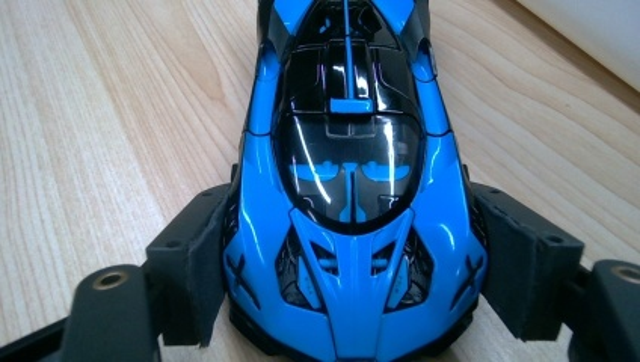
The depth at the spot at x=40, y=41 is 15.8cm.
In this image, the depth of the spot at x=135, y=86 is roughly 14.2cm.
distance from the spot at x=49, y=153 to the spot at x=73, y=20 is roughly 8.5cm
Between the spot at x=411, y=193 and the spot at x=73, y=20, the more distant from the lens is the spot at x=73, y=20.
The Euclidean distance from the spot at x=135, y=86 to the spot at x=411, y=193 measures 13.0cm.
